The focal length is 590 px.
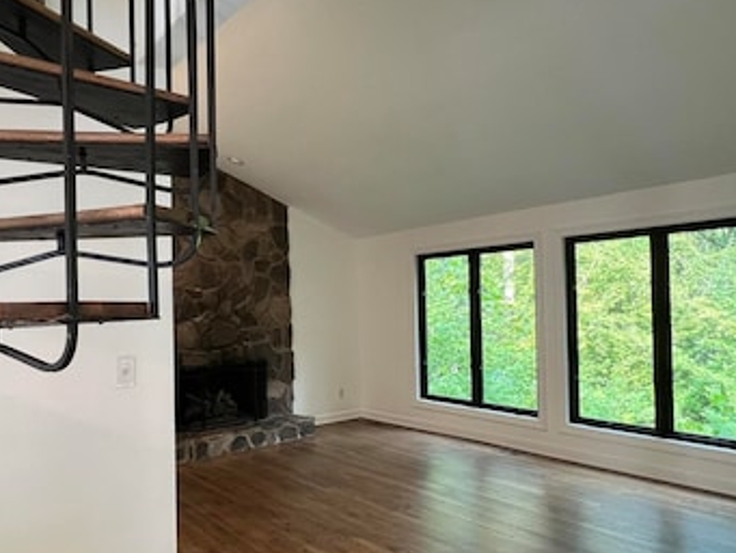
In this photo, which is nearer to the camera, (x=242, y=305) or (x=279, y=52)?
(x=279, y=52)

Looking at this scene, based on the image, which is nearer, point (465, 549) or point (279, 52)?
point (465, 549)

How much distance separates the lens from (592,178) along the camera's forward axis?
457 centimetres

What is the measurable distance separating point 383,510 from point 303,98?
3.16m

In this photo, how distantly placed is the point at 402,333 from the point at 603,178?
2980 mm

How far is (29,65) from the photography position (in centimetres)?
130

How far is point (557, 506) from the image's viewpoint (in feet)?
12.7

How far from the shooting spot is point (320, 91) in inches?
180

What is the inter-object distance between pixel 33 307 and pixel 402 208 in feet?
17.0

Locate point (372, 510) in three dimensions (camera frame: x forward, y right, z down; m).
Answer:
(3.94, 0.03, 1.59)

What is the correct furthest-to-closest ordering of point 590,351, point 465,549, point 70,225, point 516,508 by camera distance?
point 590,351 → point 516,508 → point 465,549 → point 70,225

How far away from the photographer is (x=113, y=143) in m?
1.29

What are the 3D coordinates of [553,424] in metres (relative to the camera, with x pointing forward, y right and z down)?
(5.12, 1.63, 1.30)

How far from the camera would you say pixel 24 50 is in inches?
69.3

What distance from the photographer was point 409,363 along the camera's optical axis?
21.8 ft

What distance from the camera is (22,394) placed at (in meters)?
1.82

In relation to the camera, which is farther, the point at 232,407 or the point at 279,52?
the point at 232,407

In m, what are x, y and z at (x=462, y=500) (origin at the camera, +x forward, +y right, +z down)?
(4.09, 0.67, 1.58)

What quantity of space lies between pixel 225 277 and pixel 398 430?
8.33 ft

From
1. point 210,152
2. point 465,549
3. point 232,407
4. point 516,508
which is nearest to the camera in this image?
point 210,152

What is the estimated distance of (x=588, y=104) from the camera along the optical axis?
373 cm

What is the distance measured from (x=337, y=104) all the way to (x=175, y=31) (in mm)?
2587

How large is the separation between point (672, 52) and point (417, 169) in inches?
94.9
